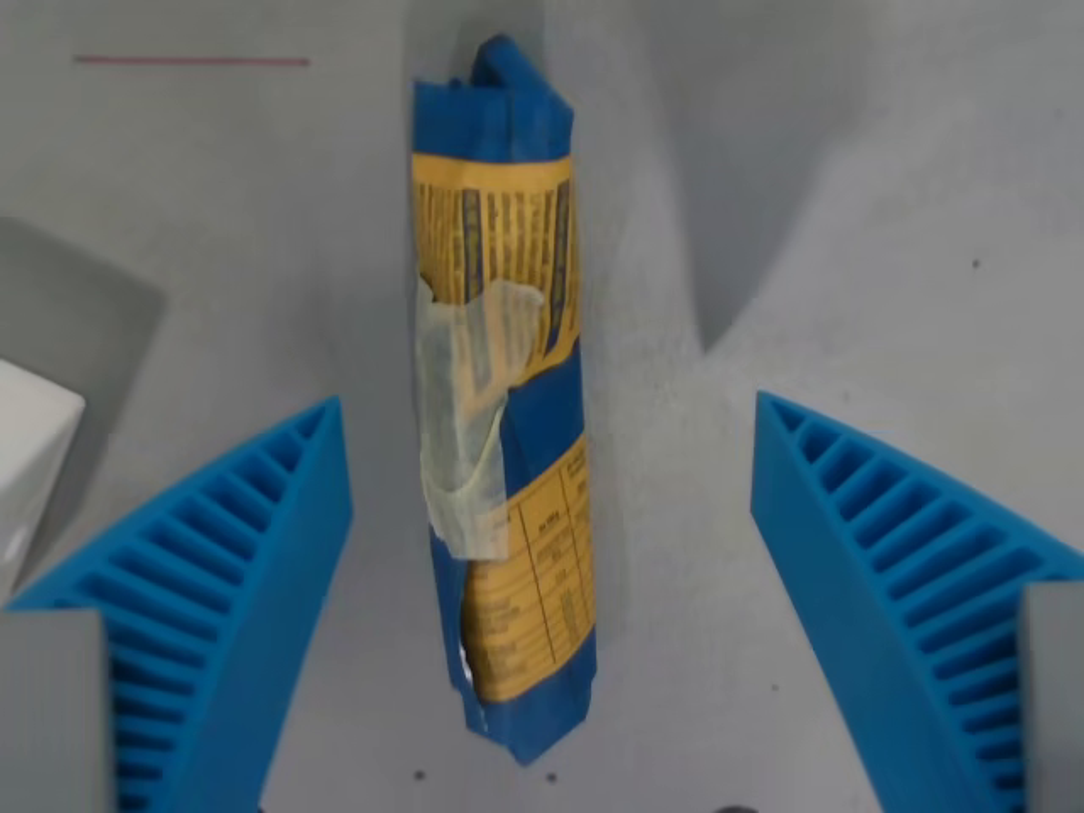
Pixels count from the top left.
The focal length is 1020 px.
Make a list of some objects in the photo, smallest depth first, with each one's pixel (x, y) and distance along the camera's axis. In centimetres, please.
1. blue and yellow wrapper: [493, 187], 17.6 cm
2. white box: [39, 419], 21.8 cm

